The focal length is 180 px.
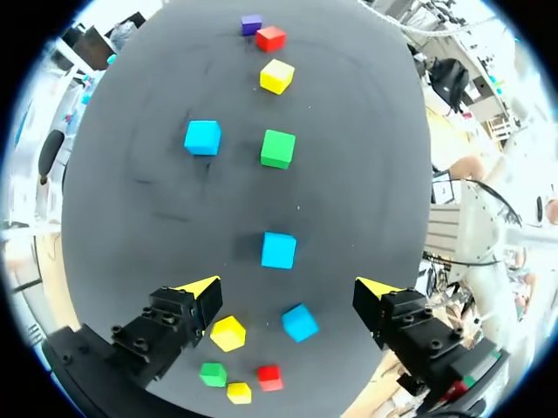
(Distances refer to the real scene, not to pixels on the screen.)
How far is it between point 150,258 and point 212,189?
12.4cm

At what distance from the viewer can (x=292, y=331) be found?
176 millimetres

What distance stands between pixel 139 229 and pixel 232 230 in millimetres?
128

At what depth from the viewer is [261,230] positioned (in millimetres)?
200

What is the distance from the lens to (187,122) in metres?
0.184

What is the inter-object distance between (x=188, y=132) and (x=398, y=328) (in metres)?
0.222

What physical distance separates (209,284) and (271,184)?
0.135 metres

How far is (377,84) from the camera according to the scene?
8.74 inches

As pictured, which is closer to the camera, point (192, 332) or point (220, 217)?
point (192, 332)

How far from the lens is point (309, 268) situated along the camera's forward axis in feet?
0.684

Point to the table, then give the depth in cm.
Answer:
[350, 173], 21.4 cm

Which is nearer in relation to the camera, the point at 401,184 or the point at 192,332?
the point at 192,332

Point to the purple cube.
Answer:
[251, 23]

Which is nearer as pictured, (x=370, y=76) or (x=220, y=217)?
(x=220, y=217)

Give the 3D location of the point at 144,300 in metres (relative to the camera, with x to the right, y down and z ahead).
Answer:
(-0.201, 0.123, 0.177)

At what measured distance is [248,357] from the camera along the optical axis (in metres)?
0.198

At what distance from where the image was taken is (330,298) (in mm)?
213

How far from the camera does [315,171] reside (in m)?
0.208

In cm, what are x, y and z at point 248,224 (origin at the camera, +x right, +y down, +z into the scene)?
(-4.3, 1.3, 19.8)
